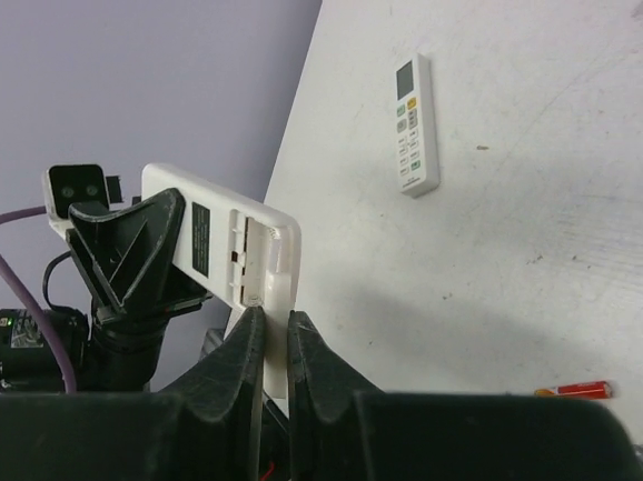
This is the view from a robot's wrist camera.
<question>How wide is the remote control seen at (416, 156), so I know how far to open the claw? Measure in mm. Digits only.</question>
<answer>36</answer>
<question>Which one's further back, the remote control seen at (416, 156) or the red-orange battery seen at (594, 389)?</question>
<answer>remote control</answer>
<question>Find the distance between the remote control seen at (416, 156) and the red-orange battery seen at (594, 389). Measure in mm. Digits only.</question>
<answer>240</answer>
